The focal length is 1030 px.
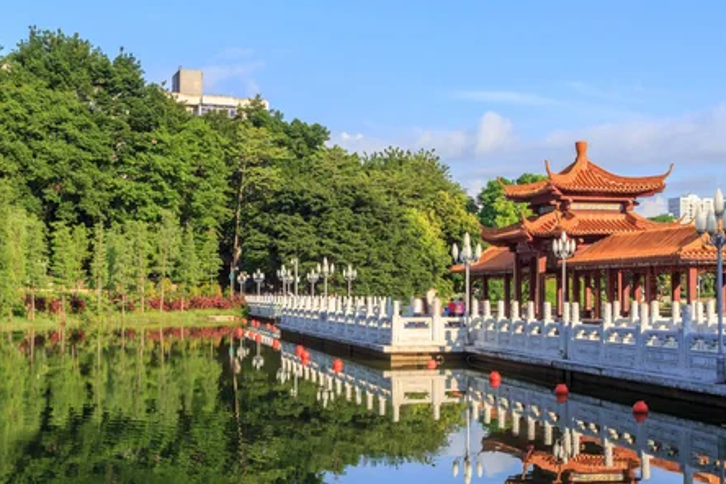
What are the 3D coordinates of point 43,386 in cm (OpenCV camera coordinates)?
(-726, 329, 2373)

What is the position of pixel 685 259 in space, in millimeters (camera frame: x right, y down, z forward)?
(9237, 492, 29185)

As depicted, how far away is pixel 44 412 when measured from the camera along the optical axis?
19.3 meters

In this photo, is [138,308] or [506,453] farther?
[138,308]

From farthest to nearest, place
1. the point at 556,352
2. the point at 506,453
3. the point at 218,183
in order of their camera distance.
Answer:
1. the point at 218,183
2. the point at 556,352
3. the point at 506,453

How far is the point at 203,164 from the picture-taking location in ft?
228

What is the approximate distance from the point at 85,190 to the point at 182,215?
949cm

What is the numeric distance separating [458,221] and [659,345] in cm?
5388

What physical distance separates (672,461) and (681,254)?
54.2 ft

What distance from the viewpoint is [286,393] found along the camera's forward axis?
75.7 ft

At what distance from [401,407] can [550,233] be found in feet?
55.1

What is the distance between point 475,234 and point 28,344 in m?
39.9

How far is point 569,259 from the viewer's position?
117 feet

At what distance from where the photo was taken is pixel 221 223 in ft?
237

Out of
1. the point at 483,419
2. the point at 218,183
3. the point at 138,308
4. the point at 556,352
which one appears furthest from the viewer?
the point at 218,183

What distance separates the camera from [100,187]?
6224cm

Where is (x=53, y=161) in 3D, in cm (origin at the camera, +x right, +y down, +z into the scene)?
(-1760, -460, 5937)

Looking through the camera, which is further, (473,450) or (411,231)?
(411,231)

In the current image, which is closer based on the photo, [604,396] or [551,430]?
[551,430]

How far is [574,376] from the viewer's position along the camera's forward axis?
2340 centimetres

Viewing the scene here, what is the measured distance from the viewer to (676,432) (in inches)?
632

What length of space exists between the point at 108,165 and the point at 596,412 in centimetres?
5043

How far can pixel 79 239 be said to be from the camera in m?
57.5
